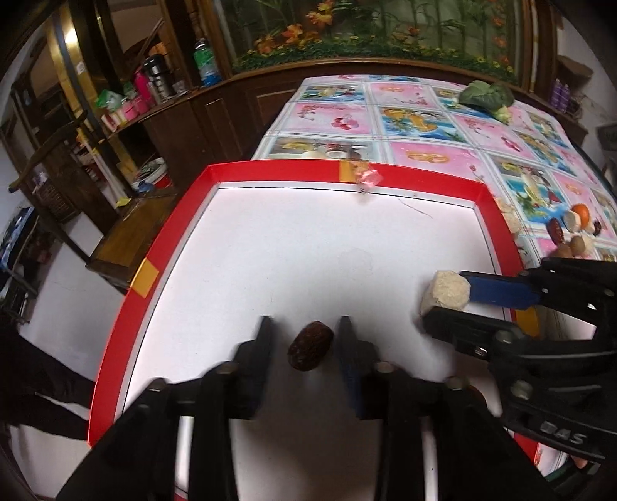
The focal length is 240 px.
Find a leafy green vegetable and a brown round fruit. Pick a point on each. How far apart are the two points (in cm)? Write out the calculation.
Leafy green vegetable: pixel (478, 96), depth ≈ 29.5 cm
Brown round fruit: pixel (309, 347), depth ≈ 10.8 cm
Gap across the image ≈ 51.1 cm
Depth gap = 29.5 - 10.8 = 18.7 cm
Straight-line distance = √(gap across the image² + depth gap²) = √(51.1² + 18.7²) = 54.4 cm
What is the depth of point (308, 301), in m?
0.143
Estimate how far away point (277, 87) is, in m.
1.012
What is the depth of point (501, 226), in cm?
13.4
